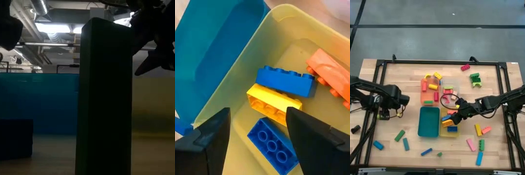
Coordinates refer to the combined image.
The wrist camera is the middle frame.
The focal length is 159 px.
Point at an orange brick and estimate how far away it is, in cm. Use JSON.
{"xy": [338, 77], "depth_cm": 14.3}
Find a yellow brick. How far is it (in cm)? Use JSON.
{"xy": [273, 101], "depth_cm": 17.8}
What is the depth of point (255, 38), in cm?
16.3
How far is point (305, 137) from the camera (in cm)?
8.5
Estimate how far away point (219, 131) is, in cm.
7.3
